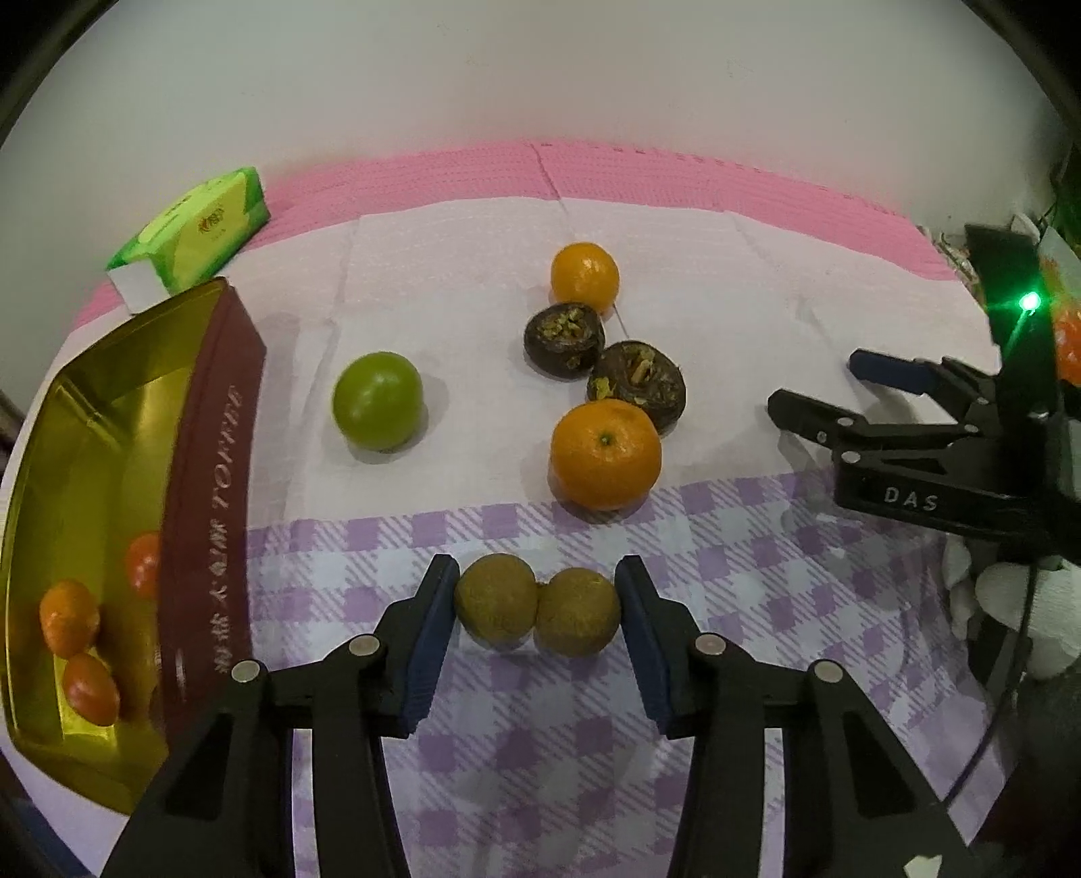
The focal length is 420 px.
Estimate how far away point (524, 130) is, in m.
0.336
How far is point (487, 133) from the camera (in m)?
0.334
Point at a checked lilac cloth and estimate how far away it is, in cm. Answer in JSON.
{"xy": [538, 766], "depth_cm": 10.6}
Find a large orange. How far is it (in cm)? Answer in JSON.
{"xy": [606, 443], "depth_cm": 13.2}
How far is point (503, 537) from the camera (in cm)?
14.6
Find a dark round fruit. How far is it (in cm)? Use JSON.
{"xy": [565, 336], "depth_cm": 17.3}
